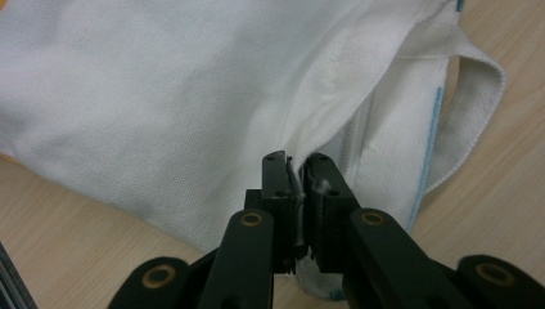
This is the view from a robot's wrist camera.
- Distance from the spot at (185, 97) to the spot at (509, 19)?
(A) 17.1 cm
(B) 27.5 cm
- A
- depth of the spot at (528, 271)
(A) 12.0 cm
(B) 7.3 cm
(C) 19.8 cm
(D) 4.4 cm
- A
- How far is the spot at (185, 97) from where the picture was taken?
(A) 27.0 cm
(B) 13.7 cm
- B
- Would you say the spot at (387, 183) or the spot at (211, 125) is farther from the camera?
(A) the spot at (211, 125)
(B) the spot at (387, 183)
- A
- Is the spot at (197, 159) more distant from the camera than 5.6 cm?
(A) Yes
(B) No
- A
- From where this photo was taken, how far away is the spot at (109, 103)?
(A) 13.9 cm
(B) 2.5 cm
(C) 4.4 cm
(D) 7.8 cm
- A
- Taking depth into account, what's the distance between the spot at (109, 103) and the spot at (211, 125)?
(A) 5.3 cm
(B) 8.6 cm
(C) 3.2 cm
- A
